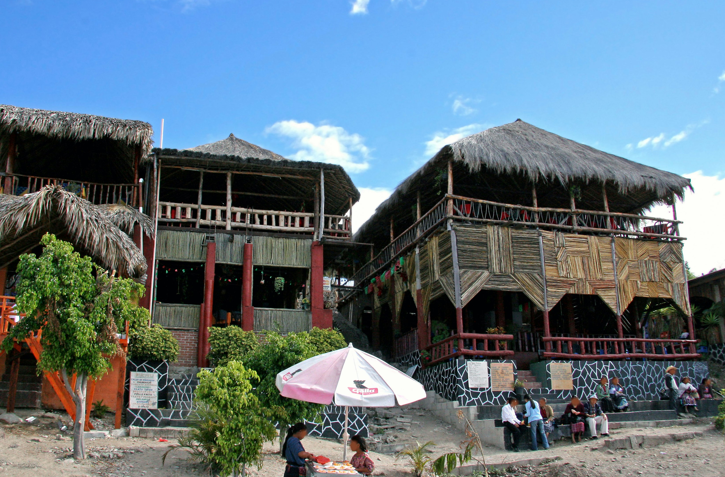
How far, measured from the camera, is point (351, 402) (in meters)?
7.38

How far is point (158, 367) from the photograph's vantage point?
13.7m

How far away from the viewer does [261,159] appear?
1707 centimetres

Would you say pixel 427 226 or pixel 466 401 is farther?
pixel 427 226

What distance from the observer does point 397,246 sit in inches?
804

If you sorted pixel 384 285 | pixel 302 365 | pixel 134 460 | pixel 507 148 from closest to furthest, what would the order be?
1. pixel 302 365
2. pixel 134 460
3. pixel 507 148
4. pixel 384 285

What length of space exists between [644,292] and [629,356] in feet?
7.65

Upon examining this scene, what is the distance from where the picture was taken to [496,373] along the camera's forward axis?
598 inches

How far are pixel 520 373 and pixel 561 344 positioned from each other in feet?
4.82

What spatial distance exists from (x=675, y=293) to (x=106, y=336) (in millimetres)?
14972

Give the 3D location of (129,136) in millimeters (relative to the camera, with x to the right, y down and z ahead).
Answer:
(-5682, -2491, 16183)

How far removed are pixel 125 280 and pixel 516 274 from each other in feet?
32.3

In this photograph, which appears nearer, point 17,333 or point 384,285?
point 17,333

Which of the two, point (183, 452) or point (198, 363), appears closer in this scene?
point (183, 452)

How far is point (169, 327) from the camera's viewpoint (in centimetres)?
1597

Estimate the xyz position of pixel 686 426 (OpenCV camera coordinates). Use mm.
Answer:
(6705, 3885, 13868)

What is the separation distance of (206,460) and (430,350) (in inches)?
338

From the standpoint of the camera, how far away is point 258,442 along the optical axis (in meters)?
7.97

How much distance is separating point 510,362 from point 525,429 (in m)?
3.01

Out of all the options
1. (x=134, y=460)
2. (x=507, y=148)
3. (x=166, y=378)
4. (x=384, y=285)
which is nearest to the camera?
(x=134, y=460)

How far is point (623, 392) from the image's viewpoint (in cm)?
1605

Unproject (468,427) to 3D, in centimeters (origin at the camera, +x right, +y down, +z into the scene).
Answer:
(188, 335, 1184)

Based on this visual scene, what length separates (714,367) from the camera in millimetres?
19713
